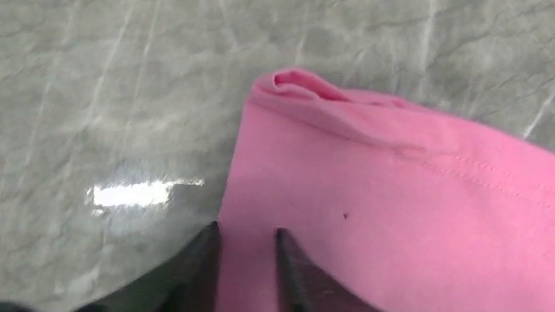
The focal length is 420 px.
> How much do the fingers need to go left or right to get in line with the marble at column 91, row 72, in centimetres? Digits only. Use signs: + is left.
5.6
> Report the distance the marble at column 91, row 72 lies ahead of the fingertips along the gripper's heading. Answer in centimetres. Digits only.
4.4
